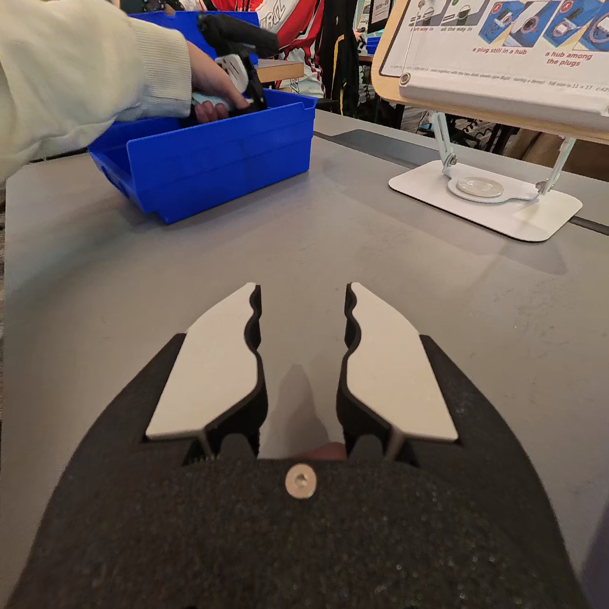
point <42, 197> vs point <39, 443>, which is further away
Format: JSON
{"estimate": "point <42, 197>"}
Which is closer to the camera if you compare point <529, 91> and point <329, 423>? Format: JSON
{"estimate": "point <329, 423>"}
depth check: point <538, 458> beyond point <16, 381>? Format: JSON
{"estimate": false}
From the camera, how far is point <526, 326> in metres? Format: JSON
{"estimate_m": 0.220}
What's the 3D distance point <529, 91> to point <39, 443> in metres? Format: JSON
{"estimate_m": 0.463}
